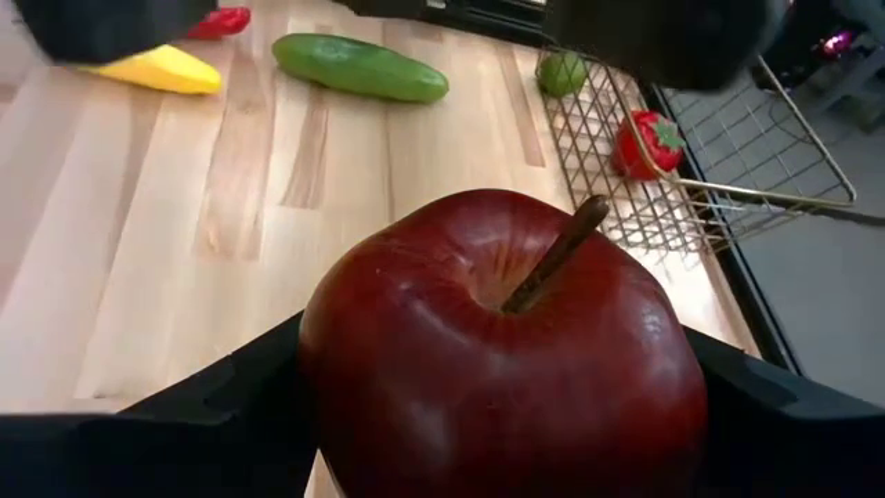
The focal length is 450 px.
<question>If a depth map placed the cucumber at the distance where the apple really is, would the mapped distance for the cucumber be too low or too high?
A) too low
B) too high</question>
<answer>A</answer>
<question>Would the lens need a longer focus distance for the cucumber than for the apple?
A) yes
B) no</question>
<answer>A</answer>
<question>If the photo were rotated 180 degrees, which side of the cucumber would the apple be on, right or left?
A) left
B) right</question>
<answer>A</answer>
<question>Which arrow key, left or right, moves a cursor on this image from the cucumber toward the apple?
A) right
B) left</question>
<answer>A</answer>
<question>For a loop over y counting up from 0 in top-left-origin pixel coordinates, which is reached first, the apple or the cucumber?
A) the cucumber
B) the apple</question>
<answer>A</answer>
